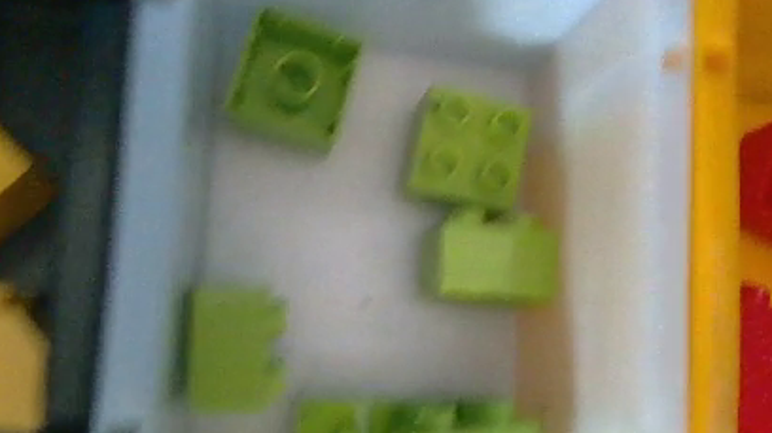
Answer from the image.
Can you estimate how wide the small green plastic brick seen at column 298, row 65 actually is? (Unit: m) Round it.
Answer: The small green plastic brick seen at column 298, row 65: about 0.03m.
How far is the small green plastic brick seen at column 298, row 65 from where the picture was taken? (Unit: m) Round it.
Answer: 0.21m from the camera.
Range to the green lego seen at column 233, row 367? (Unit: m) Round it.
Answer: Maybe 0.18m.
